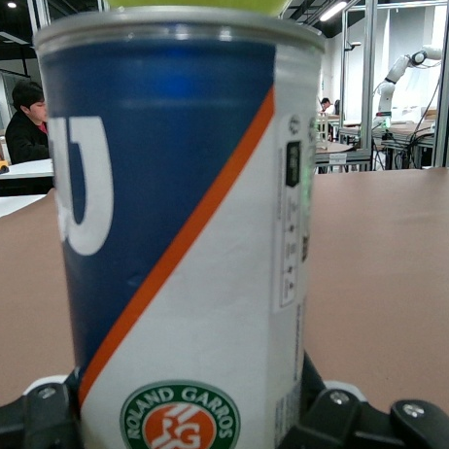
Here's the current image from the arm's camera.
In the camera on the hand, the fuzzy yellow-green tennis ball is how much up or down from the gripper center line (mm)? I'd say 123 mm up.
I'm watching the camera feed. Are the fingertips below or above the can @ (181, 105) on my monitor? The fingertips appear below the can @ (181, 105) in the photo.
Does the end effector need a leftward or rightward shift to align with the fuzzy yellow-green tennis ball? I'm going with right.
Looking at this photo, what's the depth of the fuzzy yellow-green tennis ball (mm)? Close to 94 mm.
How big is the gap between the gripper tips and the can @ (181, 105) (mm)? Close to 125 mm.
